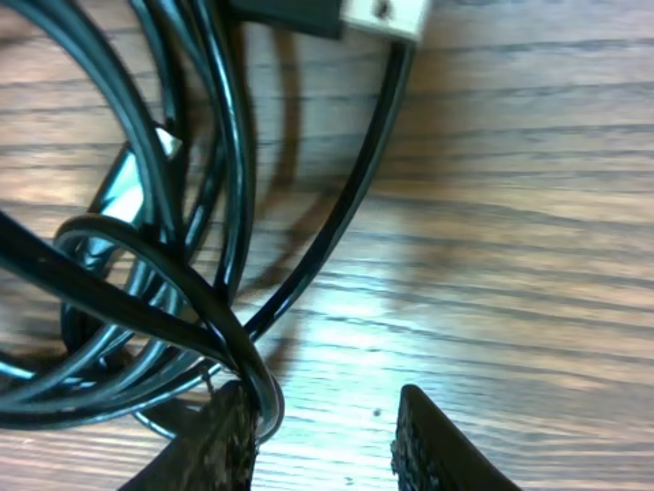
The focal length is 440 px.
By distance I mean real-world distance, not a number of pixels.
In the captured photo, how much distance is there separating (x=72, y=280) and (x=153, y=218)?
28 millimetres

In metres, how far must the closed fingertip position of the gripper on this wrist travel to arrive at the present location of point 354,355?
0.028

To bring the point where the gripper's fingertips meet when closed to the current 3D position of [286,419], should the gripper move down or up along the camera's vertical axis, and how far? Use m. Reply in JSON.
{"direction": "down", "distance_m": 0.018}

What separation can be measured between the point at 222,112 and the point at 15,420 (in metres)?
0.108

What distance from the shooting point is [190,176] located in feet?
0.335

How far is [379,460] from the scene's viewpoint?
0.448 feet

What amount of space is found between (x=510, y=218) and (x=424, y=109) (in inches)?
1.27

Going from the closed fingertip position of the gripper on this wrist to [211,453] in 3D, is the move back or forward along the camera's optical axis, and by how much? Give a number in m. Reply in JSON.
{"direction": "back", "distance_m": 0.031}

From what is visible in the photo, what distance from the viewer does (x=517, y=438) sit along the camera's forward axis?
0.127 meters

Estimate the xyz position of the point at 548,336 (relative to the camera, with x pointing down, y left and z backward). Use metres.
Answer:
(0.023, -0.057, -0.112)

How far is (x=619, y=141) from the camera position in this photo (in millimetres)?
92

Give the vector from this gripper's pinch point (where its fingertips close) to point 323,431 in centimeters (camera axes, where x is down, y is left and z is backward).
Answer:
(2.2, 0.2, -3.9)

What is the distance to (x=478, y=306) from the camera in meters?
0.111

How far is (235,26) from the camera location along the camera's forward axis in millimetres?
91

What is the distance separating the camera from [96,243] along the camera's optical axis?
0.100 m

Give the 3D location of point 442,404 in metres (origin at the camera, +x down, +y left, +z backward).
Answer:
(0.045, -0.033, -0.125)

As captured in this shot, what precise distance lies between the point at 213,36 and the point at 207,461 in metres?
0.076

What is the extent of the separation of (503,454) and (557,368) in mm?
34

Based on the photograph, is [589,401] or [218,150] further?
[589,401]

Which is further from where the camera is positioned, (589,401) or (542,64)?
(589,401)

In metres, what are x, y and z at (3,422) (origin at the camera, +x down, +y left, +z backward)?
(0.051, 0.093, -0.128)

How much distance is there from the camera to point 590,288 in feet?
0.347

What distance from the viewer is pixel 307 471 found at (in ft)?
0.466
